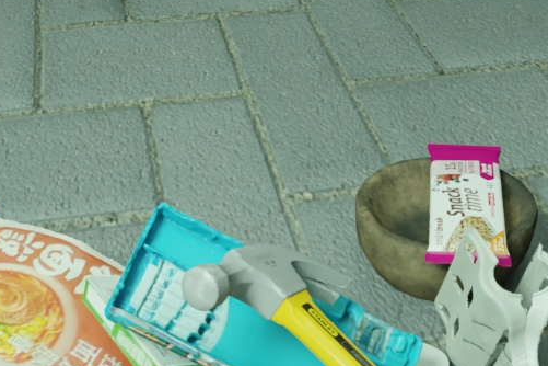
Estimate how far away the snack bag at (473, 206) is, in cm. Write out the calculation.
Edge pixels: (447, 143), (447, 264)
Physical size ~ 10.5 cm
Size in the image = 264 - 143 = 121 px
Focal length ~ 1000 px
Distance = focal length * physical size / size in the image = 1000 * 10.5 / 121 = 86.8 cm
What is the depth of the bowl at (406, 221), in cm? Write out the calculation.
Edge pixels: (355, 224), (536, 224)
Physical size ~ 16.6 cm
Size in the image = 536 - 355 = 181 px
Distance = focal length * physical size / size in the image = 1000 * 16.6 / 181 = 91.7 cm
